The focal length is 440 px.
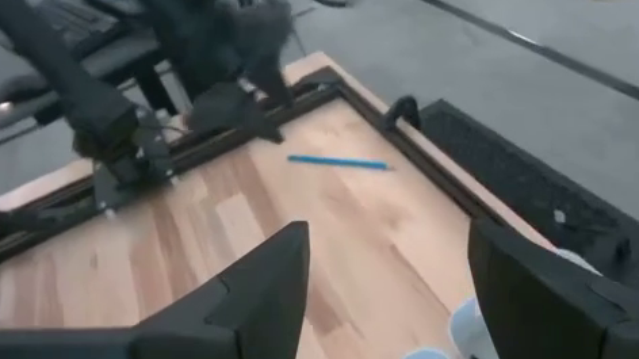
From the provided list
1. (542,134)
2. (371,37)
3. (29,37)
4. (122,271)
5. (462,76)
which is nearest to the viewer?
(29,37)

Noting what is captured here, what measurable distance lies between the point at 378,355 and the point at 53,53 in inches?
20.94

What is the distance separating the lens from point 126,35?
40.51 inches

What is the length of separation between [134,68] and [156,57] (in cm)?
5.3

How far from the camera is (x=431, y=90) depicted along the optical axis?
2.14m

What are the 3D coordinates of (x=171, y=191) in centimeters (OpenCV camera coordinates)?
(-23.0, 1.8, 70.3)

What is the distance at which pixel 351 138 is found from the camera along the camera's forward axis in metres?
0.69

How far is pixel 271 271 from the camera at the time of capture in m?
0.08

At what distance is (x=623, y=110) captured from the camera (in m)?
1.74

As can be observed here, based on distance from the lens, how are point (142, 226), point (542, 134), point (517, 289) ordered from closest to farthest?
point (517, 289) < point (142, 226) < point (542, 134)

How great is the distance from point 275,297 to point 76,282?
64.0cm

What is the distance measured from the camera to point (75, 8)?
1139mm

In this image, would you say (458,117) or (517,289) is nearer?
(517,289)

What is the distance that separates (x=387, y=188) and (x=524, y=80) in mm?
1758

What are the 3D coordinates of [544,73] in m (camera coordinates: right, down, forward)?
(1.087, -0.508, 2.026)

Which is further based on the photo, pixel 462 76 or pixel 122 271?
pixel 462 76

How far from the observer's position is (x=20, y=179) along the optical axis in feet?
7.98

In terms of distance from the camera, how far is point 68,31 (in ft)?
3.44

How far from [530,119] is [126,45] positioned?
158.0cm

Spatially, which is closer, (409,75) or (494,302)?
(494,302)

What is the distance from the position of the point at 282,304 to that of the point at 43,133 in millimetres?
3153

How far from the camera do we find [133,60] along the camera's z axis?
38.61 inches

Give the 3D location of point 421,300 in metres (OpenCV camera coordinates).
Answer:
(0.110, 0.129, 0.473)
